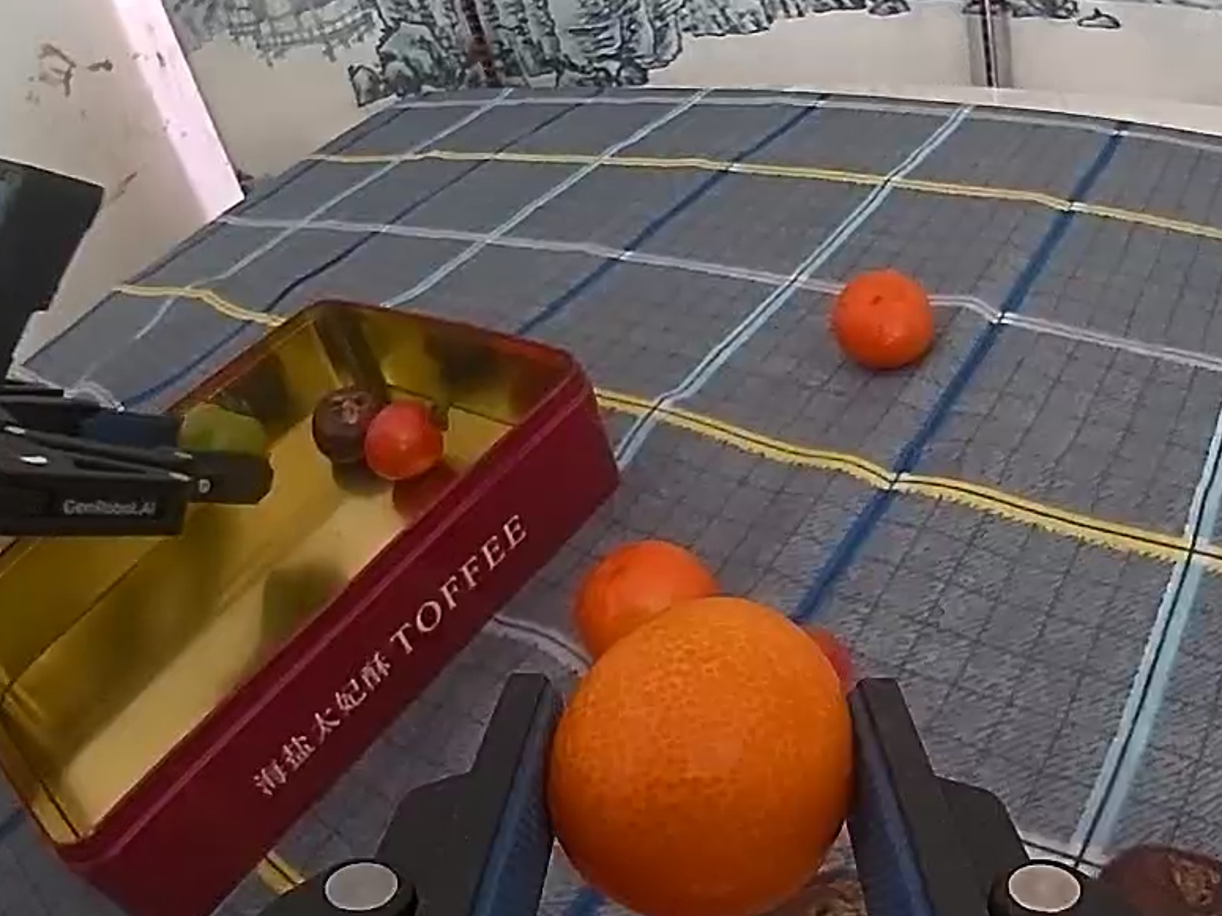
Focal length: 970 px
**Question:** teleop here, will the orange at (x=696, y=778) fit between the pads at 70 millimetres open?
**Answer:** Yes.

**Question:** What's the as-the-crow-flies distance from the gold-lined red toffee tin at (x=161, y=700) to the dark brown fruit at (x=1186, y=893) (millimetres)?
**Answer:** Approximately 330 millimetres.

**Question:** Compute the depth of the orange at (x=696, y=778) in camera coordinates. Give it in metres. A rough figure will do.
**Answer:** 0.10 metres, roughly.

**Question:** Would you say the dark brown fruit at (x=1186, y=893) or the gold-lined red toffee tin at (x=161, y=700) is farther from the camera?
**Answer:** My answer is the gold-lined red toffee tin.

